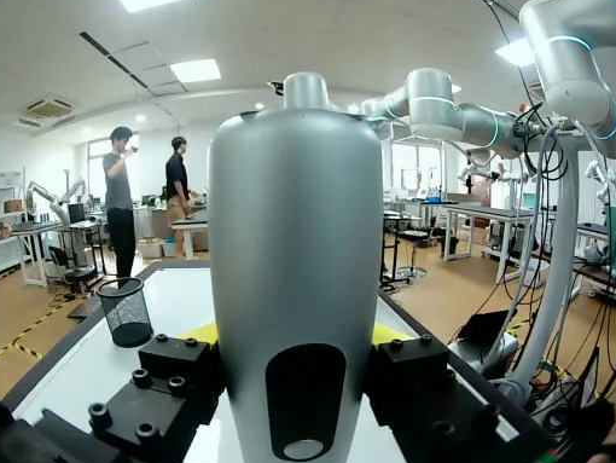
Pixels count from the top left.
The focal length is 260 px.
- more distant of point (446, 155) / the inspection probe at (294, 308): point (446, 155)
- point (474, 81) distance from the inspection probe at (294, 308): 4.29 meters
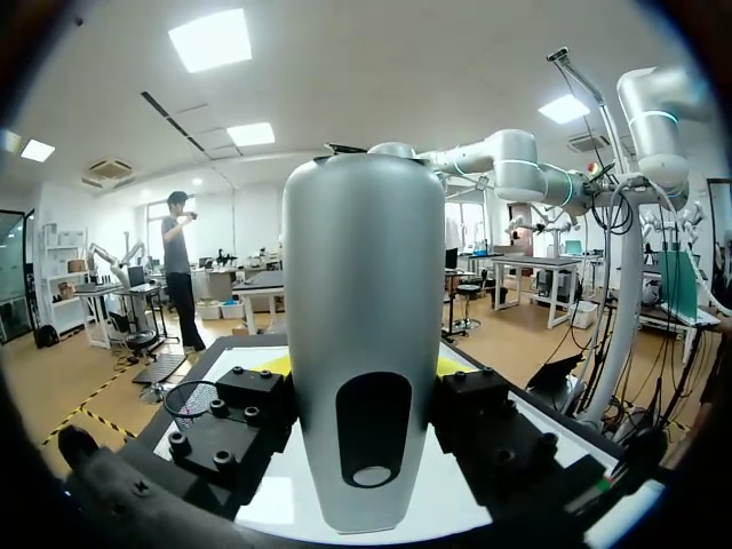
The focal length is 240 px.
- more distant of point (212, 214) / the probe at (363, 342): point (212, 214)
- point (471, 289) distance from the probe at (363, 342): 2.89 meters
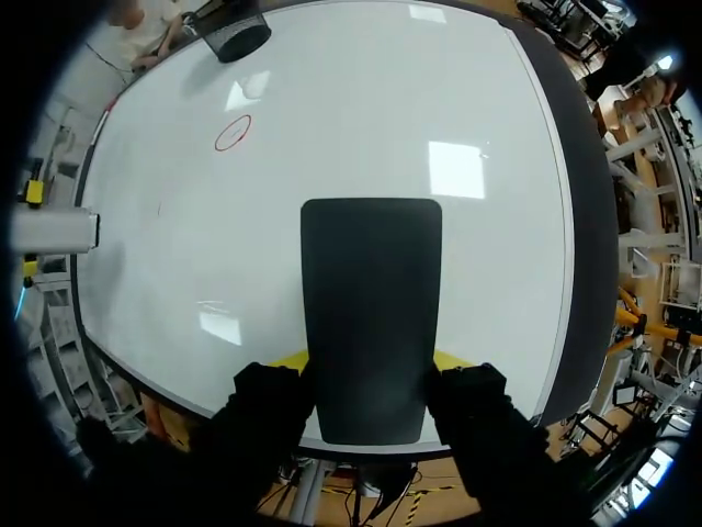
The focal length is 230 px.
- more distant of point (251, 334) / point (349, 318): point (251, 334)
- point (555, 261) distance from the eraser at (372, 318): 0.20 meters
